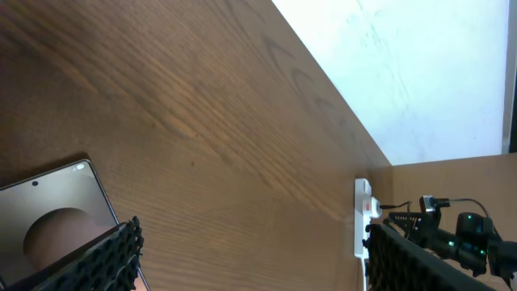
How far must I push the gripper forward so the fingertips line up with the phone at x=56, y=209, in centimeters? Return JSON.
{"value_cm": 8.4}
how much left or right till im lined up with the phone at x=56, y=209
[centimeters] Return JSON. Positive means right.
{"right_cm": -15.4}
